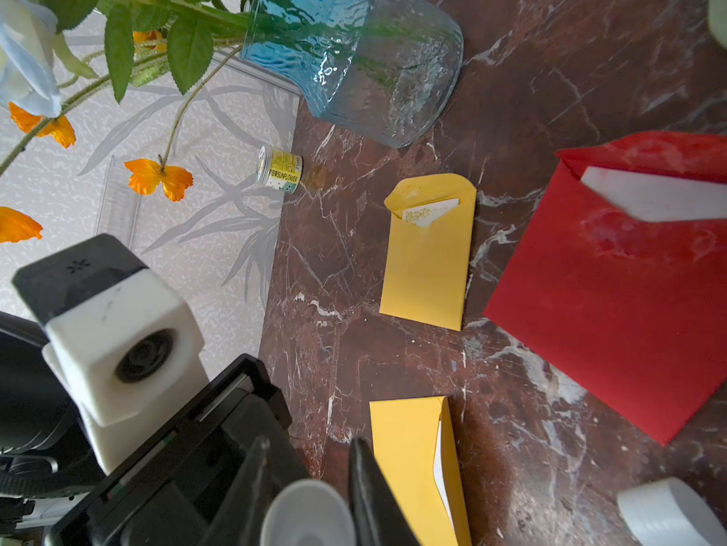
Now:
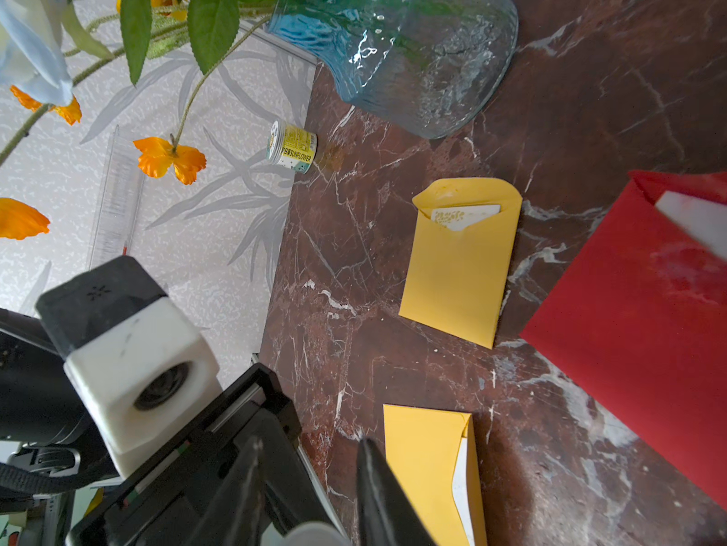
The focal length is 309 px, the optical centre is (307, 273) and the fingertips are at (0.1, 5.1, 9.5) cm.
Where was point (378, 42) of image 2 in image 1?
[337, 61]
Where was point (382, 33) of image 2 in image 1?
[341, 53]
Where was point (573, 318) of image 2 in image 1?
[525, 290]
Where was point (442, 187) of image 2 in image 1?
[407, 186]
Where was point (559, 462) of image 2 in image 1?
[524, 429]
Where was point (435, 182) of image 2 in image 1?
[401, 183]
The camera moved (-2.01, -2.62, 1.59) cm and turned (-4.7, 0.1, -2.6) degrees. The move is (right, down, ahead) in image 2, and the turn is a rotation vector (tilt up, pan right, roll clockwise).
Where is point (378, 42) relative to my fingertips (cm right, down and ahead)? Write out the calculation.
Same point in image 1: (337, 61)
Lens distortion: small
With the camera's turn undone = (337, 61) rotated by (4.7, -0.1, 2.6) degrees = (349, 23)
Parallax in x = 349 − 378 = -29 px
Pixels from centre = 349 − 307 = 42 px
Depth = (focal length × move right − pixels from centre × move ahead) ÷ parallax = (309 × (-2.01) − 42 × 1.59) ÷ (-29) = (-621.09 − 66.78) ÷ (-29) = -687.87 ÷ (-29) = 23.7 cm
Right of the camera ≈ 5.4 cm
Down from the camera ≈ -16.5 cm
From the fingertips = (right, down, depth) − fingertips = (5.4, -16.5, 23.7) − (0.1, 5.1, 9.5) = (5.3, -21.6, 14.2) cm
Would the fingertips close on that exact spot? no
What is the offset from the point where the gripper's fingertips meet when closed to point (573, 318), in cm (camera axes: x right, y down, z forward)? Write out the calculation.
Same point in image 1: (525, 290)
Lens distortion: small
With the camera's turn undone = (525, 290) rotated by (4.7, -0.1, 2.6) degrees = (523, 274)
Parallax in x = 523 − 573 = -50 px
Pixels from centre = 523 − 307 = 216 px
Depth = (focal length × move right − pixels from centre × move ahead) ÷ parallax = (309 × (-2.01) − 216 × 1.59) ÷ (-50) = (-621.09 − 343.44) ÷ (-50) = -964.53 ÷ (-50) = 19.3 cm
Right of the camera ≈ 16.6 cm
Down from the camera ≈ 2.6 cm
From the fingertips = (right, down, depth) − fingertips = (16.6, 2.6, 19.3) − (0.1, 5.1, 9.5) = (16.5, -2.5, 9.8) cm
Would the fingertips close on that exact spot? no
